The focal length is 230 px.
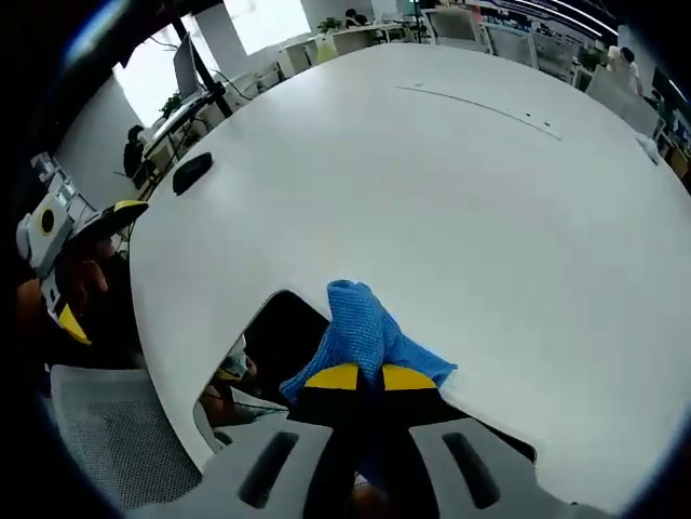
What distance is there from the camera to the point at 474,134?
21.5cm

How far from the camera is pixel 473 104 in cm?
25.4

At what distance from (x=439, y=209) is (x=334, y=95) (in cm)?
34.5

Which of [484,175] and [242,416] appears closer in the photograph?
[242,416]

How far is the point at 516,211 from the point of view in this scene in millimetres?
158

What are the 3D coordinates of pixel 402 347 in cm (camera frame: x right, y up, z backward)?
(2.3, -4.4, -10.9)

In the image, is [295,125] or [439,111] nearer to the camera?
[439,111]

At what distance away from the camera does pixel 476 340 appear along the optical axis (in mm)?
123

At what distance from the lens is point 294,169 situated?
0.24m

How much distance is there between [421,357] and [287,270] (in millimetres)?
121

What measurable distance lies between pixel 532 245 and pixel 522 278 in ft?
0.11

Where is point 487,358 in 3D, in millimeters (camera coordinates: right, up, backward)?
(82, -60, -116)

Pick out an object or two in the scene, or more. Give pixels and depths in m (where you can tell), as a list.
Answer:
- large white round table (432,195): 0.183 m
- dark rectangular mirror (275,335)
- crumpled blue cleaning cloth (362,333): 0.100 m

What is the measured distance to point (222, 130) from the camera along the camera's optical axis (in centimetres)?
44.7

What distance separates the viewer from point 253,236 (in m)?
0.21

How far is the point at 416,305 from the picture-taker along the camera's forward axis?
0.14m

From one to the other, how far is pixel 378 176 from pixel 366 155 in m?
0.04

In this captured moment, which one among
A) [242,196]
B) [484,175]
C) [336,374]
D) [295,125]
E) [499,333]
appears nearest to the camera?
[336,374]
